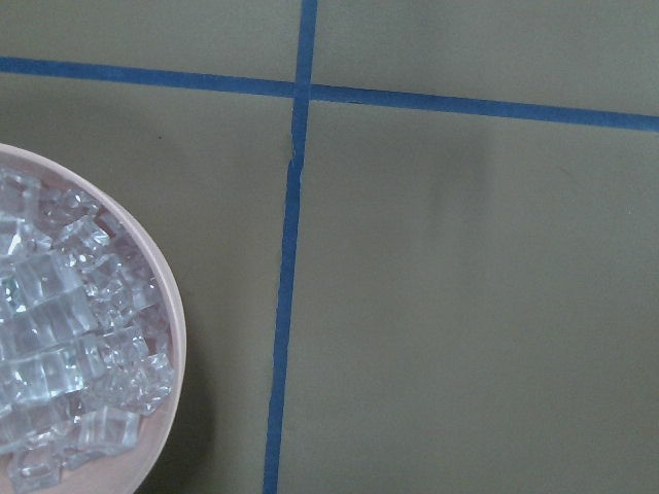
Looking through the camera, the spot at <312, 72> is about 0.310 m away.
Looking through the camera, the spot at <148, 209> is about 0.313 m away.
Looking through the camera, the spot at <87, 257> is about 0.259 m away.
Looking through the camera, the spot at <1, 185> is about 0.251 m away.
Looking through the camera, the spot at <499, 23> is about 0.310 m away.
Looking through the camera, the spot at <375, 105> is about 0.312 m away.
